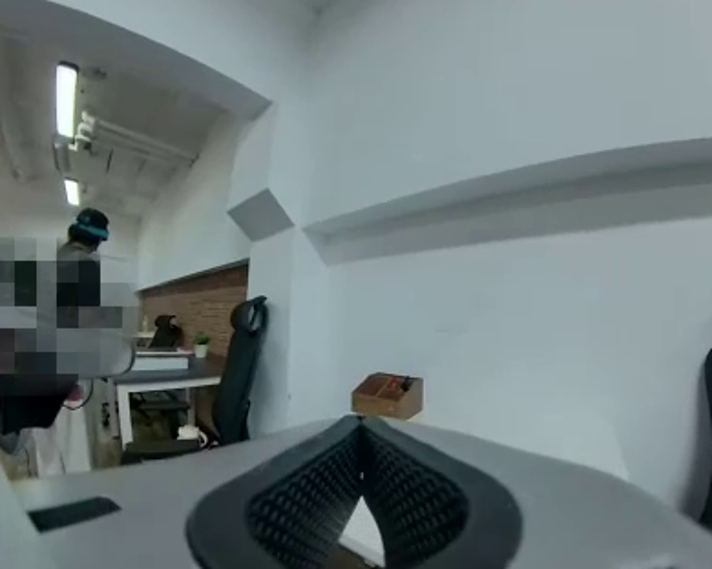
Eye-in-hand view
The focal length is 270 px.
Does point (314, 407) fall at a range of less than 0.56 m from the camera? No.
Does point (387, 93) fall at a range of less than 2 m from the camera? Yes.
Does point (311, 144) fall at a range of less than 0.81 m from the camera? No.
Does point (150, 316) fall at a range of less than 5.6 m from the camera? Yes.
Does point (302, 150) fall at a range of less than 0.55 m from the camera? No.
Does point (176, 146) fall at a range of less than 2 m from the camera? No.
